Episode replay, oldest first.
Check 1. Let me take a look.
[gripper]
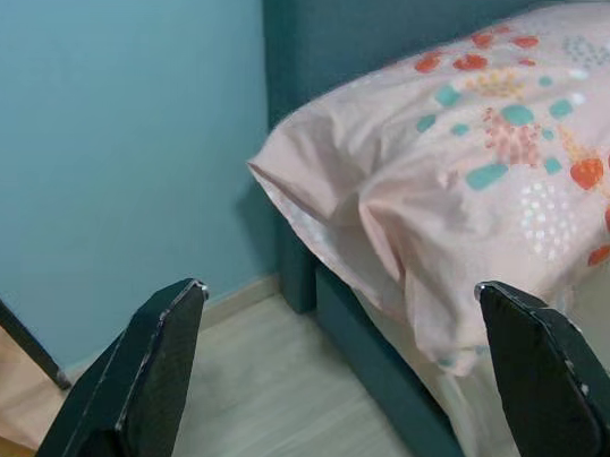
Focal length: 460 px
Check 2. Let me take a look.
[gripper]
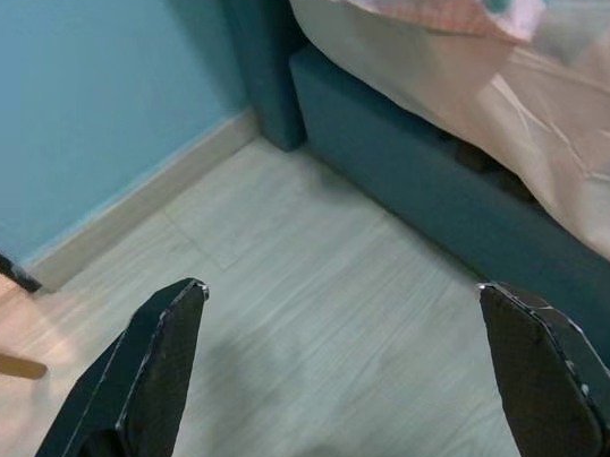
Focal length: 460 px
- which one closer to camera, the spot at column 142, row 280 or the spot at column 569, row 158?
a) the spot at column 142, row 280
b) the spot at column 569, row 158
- b)
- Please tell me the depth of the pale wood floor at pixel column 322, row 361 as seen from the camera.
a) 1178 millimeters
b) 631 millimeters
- b)
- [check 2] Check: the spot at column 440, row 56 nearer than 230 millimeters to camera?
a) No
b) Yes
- a)
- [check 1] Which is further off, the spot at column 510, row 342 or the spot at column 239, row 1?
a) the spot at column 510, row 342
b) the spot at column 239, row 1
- b)
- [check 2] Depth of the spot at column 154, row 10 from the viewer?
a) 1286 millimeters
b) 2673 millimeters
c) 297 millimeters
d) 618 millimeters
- d)
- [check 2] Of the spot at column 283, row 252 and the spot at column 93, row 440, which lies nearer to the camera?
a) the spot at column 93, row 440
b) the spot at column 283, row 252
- a)
